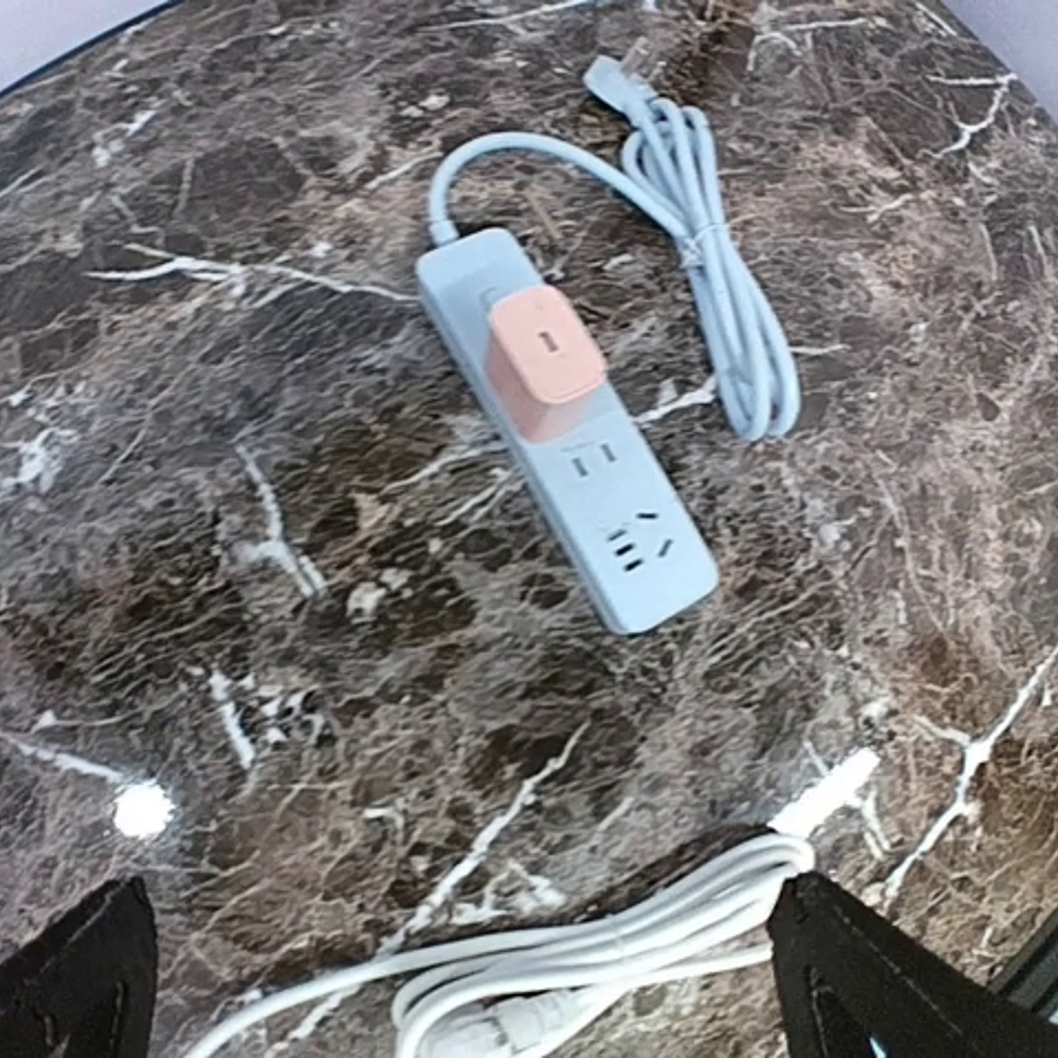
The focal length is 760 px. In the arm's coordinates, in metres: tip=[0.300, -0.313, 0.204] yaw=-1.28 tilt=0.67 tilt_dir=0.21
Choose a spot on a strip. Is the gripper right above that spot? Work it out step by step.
Strip: at (629, 541)
Where the gripper would land: (436, 795)
Gap right in the image ≈ 0.071 m
Gap up in the image ≈ 0.093 m
Image right, in the arm's axes = (cos(yaw), sin(yaw)) = (cos(-1.28), sin(-1.28)) = (0.287, -0.958)
Image up, in the arm's axes = (-sin(yaw), cos(yaw)) = (0.958, 0.287)
Move = gap right * image right + gap up * image up = 0.071 * (0.287, -0.958) + 0.093 * (0.958, 0.287) = (0.109, -0.041) m
Target = tip + move = (0.300, -0.313) + (0.109, -0.041) = (0.409, -0.354) m
Length of the move = sqrt(0.109^2 + (-0.041)^2) = 0.116 m
Lined up (within 0.02 m)? 0.116 >= 0.02, so no
